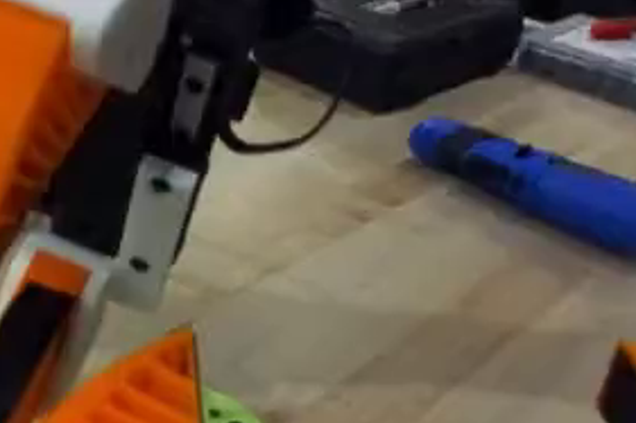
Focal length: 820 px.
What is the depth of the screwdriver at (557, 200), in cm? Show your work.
Real size ≈ 4.4 cm
Opposite edges: (550, 223), (572, 161)
Size in pixels = √((572 - 550)² + (223 - 161)²) = 66 px
Distance = focal length × real size / size in pixels = 820 × 4.4 / 66 = 54.7 cm
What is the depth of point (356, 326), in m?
0.482
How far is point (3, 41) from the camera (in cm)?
16.3
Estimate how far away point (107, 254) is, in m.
0.271
